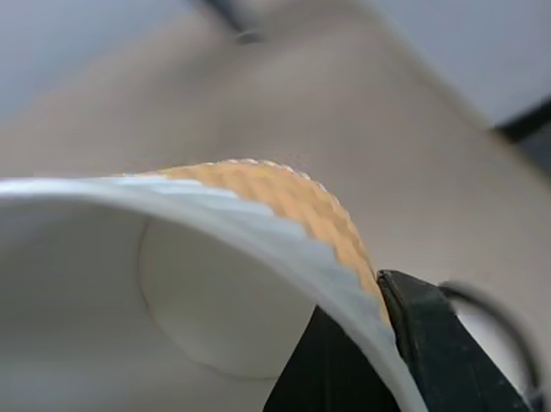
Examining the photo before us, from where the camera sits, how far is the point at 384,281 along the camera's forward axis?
83mm

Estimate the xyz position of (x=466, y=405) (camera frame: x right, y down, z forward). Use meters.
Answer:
(0.021, 0.022, 0.060)

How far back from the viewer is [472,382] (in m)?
0.06

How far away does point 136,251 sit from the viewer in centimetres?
10.7

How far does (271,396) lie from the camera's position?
6.8 centimetres

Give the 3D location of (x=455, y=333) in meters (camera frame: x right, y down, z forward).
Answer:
(0.022, 0.016, 0.069)

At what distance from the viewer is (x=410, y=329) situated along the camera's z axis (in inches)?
2.70

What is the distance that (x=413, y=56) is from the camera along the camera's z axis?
44.6cm

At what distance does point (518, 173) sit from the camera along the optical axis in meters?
0.35

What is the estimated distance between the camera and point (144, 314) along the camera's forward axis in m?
0.12

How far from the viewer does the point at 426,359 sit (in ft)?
0.21

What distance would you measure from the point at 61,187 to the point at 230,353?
0.246ft

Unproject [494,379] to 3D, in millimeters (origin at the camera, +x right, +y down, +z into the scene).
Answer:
(26, 20, 64)
